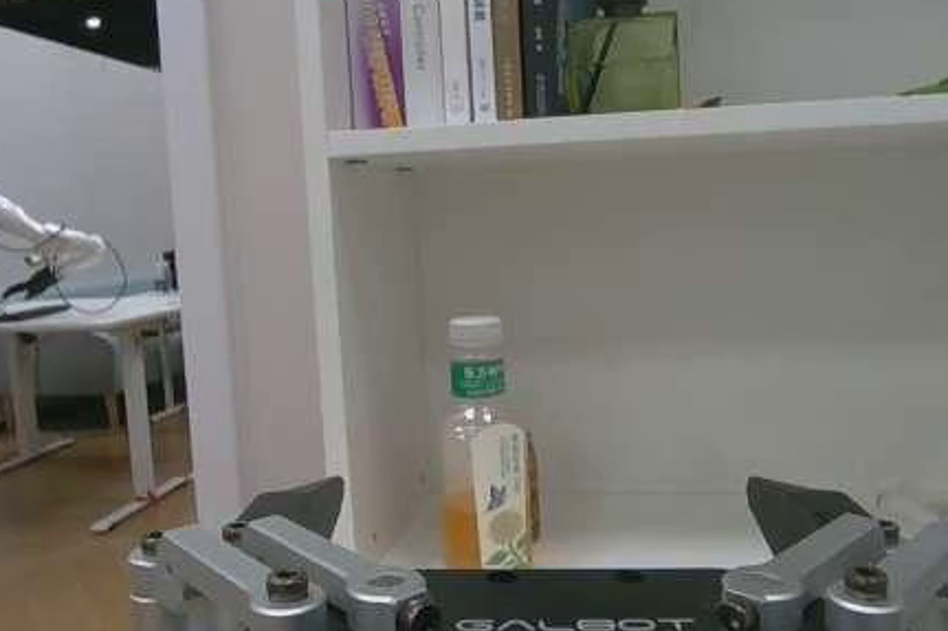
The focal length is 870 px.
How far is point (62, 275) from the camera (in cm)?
305.6
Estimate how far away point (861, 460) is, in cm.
82.3
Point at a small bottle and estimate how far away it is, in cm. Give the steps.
Location: (487, 508)
Edge pixels: (443, 443), (526, 443)
Apparent size = 526 - 443 = 83 px
Real size ≈ 6.2 cm
Depth = focal length × real size / apparent size = 870 × 6.2 / 83 = 65.0 cm
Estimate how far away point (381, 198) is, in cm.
75.2
